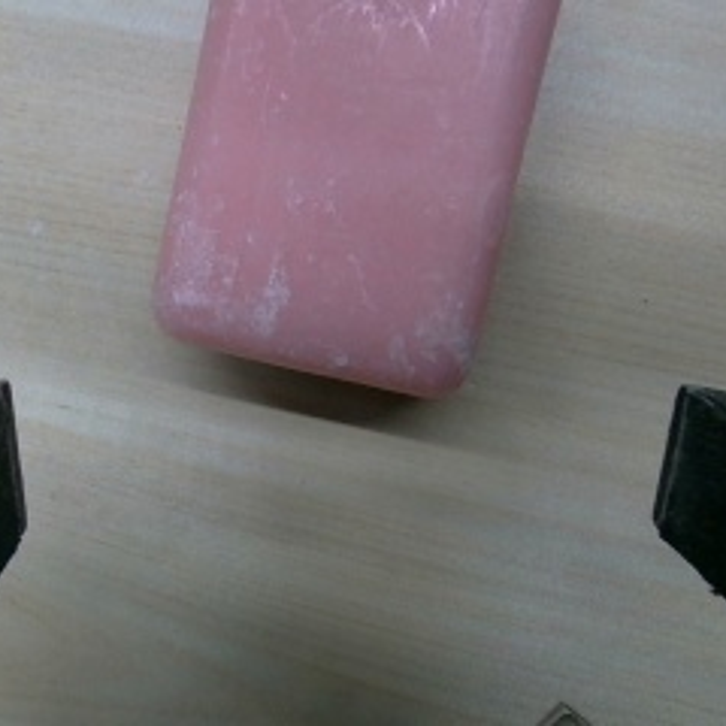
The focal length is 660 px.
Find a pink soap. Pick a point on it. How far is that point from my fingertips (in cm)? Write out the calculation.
Where the fingertips would meet: pixel (332, 400), depth ≈ 11.2 cm
Pink soap: pixel (352, 183), depth ≈ 9.6 cm
Ahead = object depth - fingertip depth = 9.6 - 11.2 = -1.6 cm
Right of the fingertips ≈ 0.2 cm
Down from the fingertips ≈ -3.3 cm
Total distance = √(ahead² + right² + down²) = √((-1.6)² + 0.2² + (-3.3)²) = 3.7 cm
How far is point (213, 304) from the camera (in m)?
0.10
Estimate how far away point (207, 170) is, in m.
0.10
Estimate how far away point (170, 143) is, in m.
0.13
